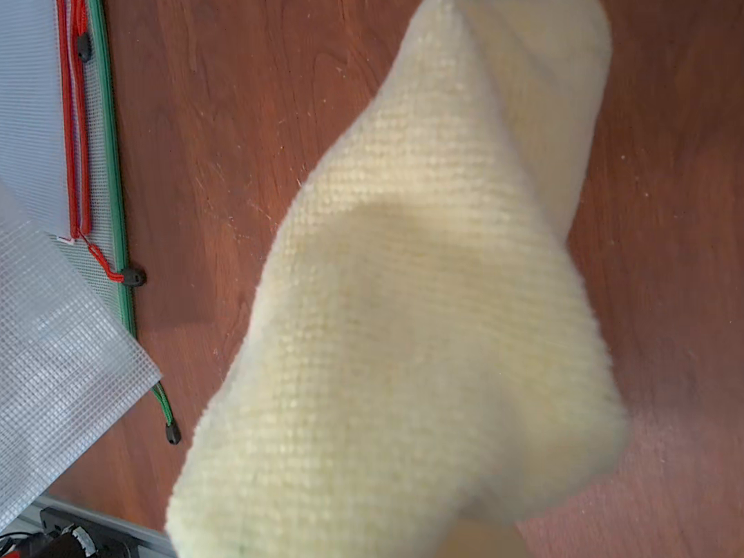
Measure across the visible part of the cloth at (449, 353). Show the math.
True span ≈ 6.2 cm
Edge pixels: (237, 353), (607, 353)
Apparent span = 607 − 237 = 370 px
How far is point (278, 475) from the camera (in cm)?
7.0
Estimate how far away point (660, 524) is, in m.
0.213
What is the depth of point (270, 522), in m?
0.068
